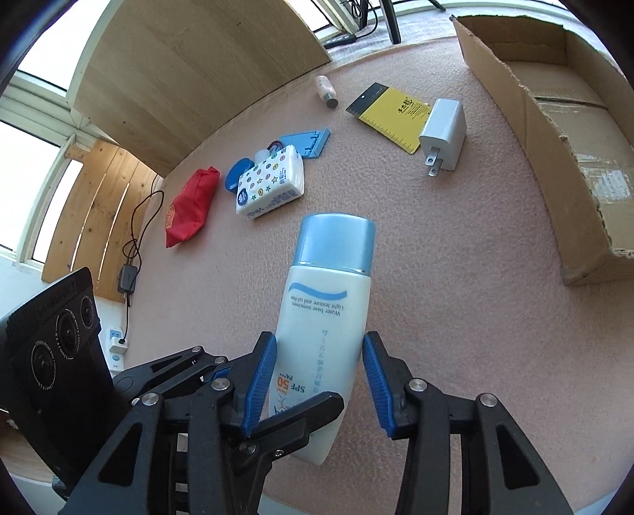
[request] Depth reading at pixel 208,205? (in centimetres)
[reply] 31.9 cm.
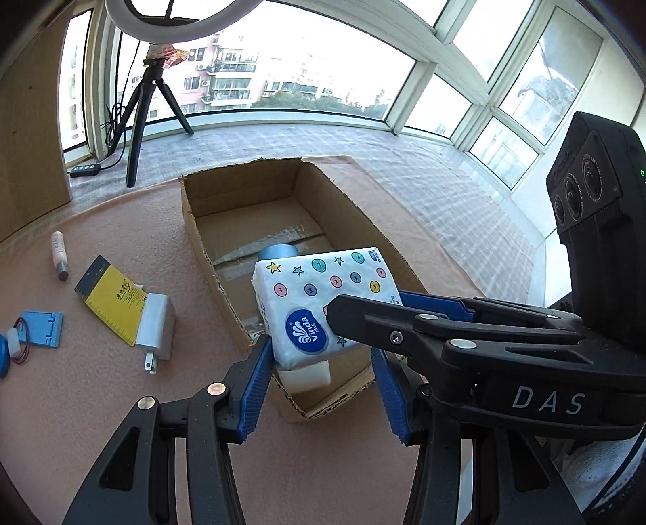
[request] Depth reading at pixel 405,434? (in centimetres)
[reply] 6.1 cm.
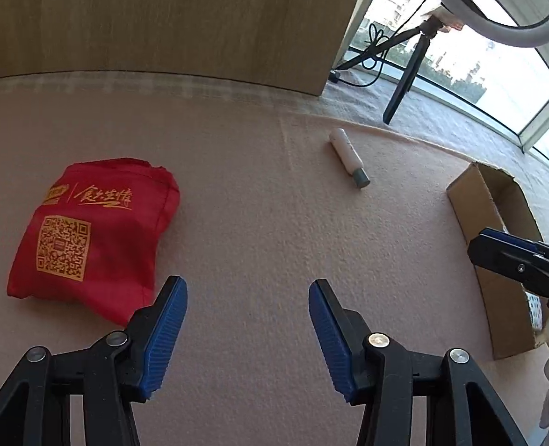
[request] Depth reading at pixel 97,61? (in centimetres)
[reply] 26.1 cm.
